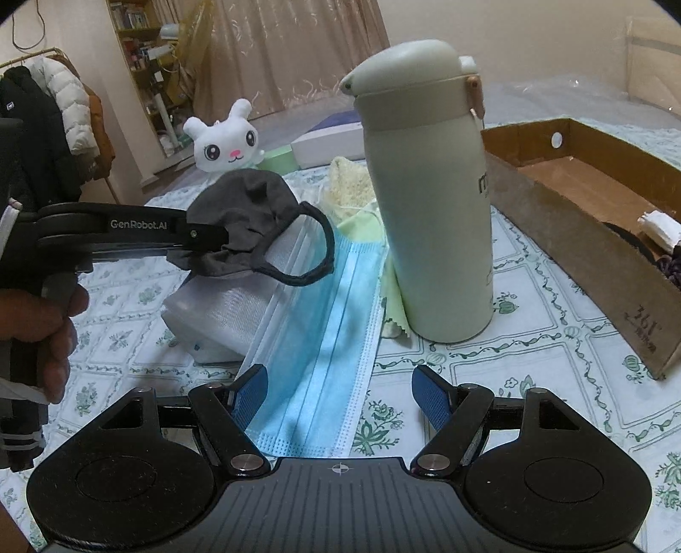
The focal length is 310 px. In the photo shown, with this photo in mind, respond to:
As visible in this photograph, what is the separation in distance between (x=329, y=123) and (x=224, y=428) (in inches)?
26.08

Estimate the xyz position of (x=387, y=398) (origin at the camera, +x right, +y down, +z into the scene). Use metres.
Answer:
(0.029, 0.064, 0.186)

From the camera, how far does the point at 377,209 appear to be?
0.268 m

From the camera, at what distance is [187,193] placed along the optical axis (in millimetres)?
709

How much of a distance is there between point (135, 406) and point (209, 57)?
236.6cm

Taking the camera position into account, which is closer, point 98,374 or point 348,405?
point 348,405

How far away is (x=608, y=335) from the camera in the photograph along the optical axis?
6.23 inches

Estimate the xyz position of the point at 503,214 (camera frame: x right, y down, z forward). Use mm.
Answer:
(171, -83, 294)

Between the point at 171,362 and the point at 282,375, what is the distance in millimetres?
140

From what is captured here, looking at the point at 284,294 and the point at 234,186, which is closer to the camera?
the point at 284,294

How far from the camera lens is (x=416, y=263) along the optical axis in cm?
17.8

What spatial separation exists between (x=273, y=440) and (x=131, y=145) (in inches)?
73.41

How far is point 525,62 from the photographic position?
894mm

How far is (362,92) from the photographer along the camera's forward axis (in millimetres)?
126

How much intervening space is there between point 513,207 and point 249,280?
0.807ft

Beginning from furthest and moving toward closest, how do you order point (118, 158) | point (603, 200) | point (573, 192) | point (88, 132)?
1. point (118, 158)
2. point (88, 132)
3. point (573, 192)
4. point (603, 200)

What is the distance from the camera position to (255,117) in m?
1.886

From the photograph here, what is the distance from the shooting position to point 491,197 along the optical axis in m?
0.304

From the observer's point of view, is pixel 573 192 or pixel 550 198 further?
pixel 573 192

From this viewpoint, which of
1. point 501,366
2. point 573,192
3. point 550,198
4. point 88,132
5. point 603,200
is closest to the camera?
point 501,366

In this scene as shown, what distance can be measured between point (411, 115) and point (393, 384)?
153 mm

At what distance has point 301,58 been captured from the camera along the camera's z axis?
1.595m

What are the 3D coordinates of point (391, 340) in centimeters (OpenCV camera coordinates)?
(3.7, 3.3, 22.2)
